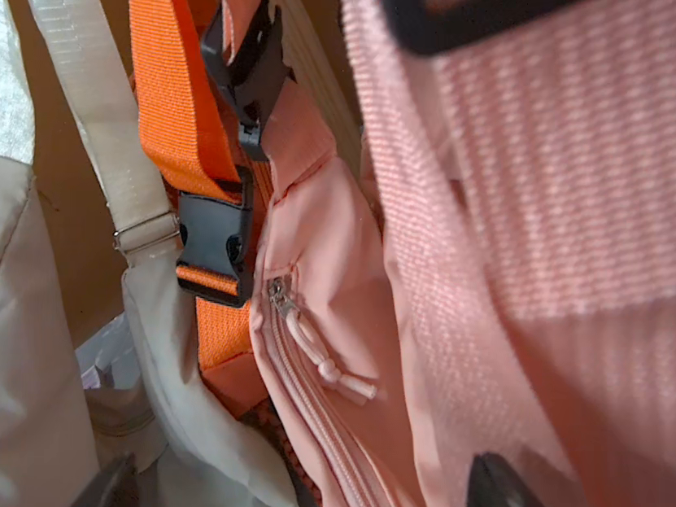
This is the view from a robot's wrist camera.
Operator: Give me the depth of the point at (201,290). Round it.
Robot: ~27 cm
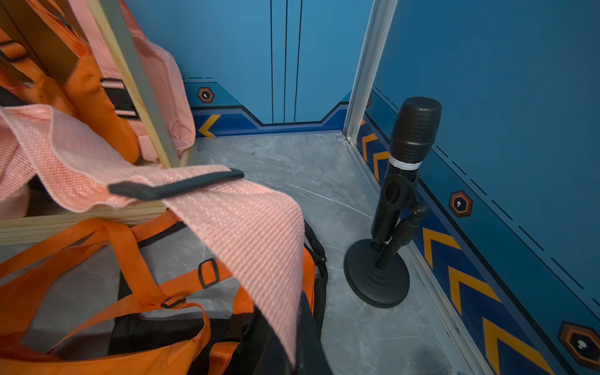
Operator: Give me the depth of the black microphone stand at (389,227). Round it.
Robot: ~31 cm
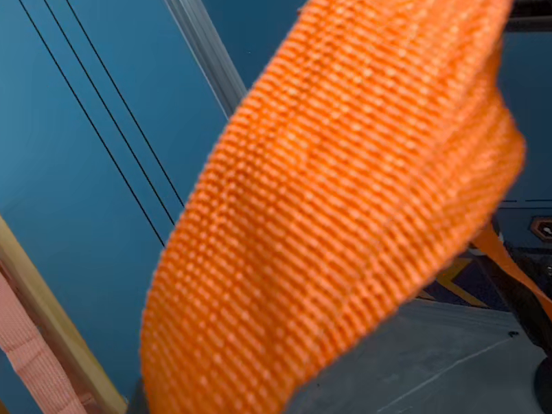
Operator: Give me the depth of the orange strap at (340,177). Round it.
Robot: ~7 cm
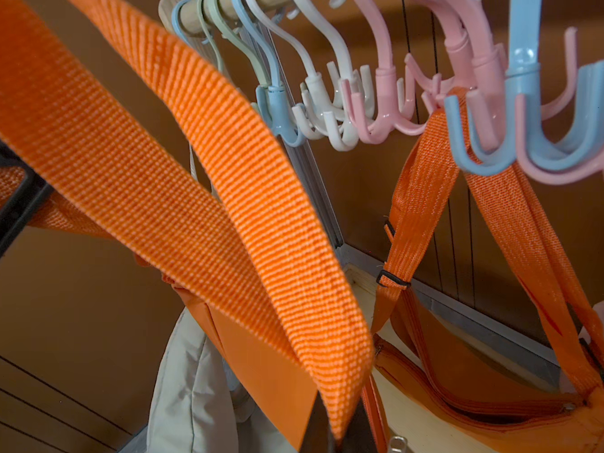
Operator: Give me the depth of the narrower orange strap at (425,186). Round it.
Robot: ~19 cm
